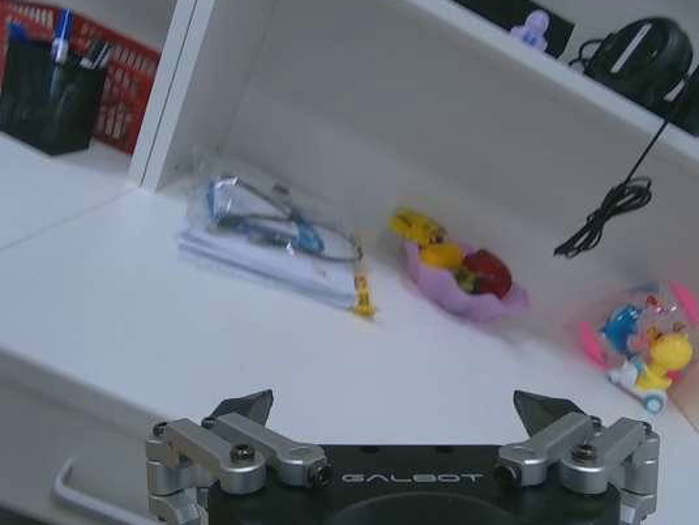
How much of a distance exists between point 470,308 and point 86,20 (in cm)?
72.5

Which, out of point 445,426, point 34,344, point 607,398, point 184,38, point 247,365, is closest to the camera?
point 34,344

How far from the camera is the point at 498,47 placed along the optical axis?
55.5 cm

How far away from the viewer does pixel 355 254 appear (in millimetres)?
707

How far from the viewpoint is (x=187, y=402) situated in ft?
1.207

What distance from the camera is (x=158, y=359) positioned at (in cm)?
39.4

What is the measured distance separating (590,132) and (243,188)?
543mm

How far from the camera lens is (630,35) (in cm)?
59.0

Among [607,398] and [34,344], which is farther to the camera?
[607,398]

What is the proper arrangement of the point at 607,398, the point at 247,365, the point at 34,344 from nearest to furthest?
the point at 34,344
the point at 247,365
the point at 607,398

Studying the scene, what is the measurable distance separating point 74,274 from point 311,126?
1.620ft

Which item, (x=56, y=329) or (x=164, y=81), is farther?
(x=164, y=81)

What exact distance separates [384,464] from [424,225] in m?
0.670

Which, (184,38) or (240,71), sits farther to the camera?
(240,71)

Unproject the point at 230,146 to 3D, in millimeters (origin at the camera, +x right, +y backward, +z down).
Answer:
(-199, -867, -192)

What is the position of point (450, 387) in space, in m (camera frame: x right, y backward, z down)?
(0.111, -0.550, 0.137)

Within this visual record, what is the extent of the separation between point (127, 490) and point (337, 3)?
27.41 inches

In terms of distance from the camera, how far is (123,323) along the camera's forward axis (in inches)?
16.28

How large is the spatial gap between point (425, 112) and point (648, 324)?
482 millimetres

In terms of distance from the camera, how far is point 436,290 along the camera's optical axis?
72.6cm

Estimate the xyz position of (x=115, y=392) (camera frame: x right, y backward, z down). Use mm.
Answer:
(-159, -347, 88)

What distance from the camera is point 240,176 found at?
72.4cm

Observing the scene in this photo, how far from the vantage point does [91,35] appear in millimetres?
810
